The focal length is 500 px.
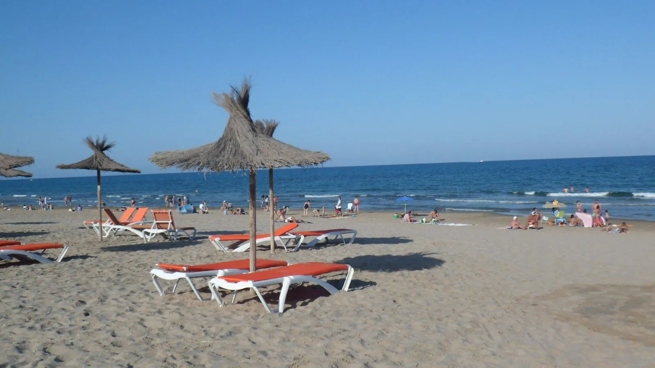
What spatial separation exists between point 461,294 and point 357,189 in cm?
5169

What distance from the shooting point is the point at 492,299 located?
650 centimetres

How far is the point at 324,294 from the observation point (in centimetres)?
654

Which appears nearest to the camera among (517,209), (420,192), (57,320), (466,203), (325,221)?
(57,320)

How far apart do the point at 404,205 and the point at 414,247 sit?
24.9m

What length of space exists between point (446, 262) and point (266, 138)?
427 cm

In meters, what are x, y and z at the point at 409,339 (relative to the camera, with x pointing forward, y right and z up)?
(4.78, 0.79, -1.49)

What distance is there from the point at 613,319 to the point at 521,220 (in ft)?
54.9

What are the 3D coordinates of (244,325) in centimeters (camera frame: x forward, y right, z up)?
(507, -85, -145)

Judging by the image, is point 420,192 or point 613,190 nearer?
point 613,190

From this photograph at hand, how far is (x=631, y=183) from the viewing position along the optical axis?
47031mm

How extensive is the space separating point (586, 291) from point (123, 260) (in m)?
7.55

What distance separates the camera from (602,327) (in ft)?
17.9

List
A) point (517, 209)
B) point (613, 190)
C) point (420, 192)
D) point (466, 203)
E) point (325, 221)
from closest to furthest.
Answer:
point (325, 221) → point (517, 209) → point (466, 203) → point (613, 190) → point (420, 192)

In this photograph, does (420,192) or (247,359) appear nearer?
(247,359)

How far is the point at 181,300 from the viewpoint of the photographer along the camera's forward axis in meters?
6.00

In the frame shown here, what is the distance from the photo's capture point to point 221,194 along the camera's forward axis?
52.3m

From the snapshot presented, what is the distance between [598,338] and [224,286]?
3.99 meters

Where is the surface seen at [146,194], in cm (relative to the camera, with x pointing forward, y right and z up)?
(6191, -2257, -125)

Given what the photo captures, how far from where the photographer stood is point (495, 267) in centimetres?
862

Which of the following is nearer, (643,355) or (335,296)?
(643,355)

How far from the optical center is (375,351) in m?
4.40

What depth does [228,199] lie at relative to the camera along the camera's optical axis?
45.6 meters
